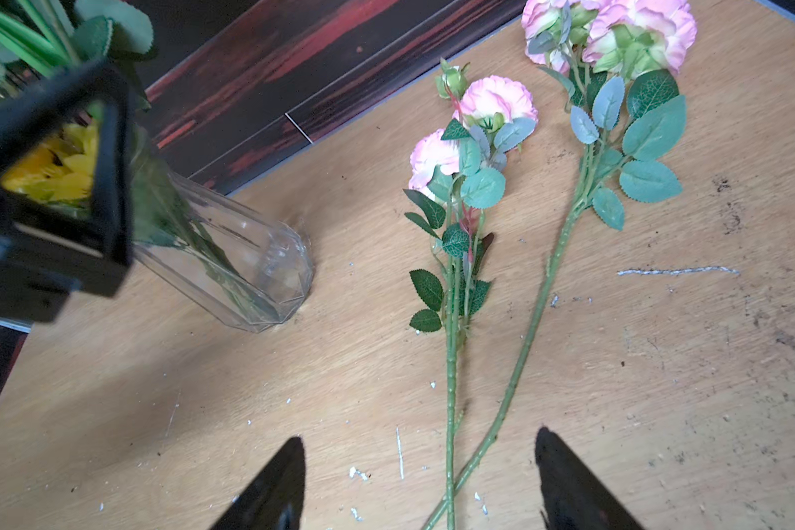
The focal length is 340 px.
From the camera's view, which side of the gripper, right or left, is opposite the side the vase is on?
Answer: right
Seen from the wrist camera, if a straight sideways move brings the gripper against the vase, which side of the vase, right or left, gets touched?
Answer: right
